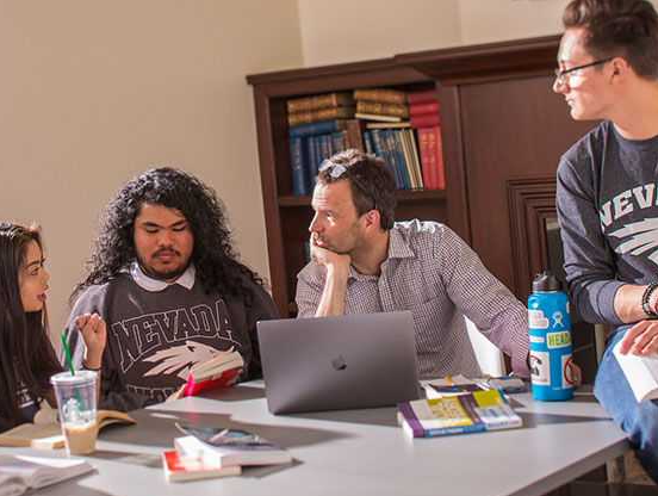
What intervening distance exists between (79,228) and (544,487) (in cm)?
255

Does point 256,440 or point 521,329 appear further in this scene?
point 521,329

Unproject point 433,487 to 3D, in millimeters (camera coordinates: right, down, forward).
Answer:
(144, 331, 1514)

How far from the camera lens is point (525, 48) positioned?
3708 mm

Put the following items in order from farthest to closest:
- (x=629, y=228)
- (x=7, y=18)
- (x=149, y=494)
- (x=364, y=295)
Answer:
(x=7, y=18)
(x=364, y=295)
(x=629, y=228)
(x=149, y=494)

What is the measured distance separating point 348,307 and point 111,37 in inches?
67.4

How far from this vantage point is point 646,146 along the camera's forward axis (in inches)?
89.4

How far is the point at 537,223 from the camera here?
3953 millimetres

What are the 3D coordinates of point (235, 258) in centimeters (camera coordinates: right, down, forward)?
(-26, 3, 307)

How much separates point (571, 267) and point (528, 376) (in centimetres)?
25

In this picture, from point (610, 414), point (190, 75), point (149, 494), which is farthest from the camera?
point (190, 75)

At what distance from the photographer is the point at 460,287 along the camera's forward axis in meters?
2.62

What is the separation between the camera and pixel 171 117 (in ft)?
13.6

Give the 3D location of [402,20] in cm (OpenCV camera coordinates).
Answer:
(30, -93, 449)

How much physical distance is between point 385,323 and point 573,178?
0.60 m

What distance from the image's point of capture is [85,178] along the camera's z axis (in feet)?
12.5

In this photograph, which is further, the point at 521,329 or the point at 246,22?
the point at 246,22

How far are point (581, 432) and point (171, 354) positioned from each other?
49.4 inches

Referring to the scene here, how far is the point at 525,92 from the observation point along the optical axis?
3896mm

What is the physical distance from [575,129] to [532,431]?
2.23 meters

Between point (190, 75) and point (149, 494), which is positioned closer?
point (149, 494)

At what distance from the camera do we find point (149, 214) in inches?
110

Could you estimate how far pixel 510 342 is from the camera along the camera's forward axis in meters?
2.46
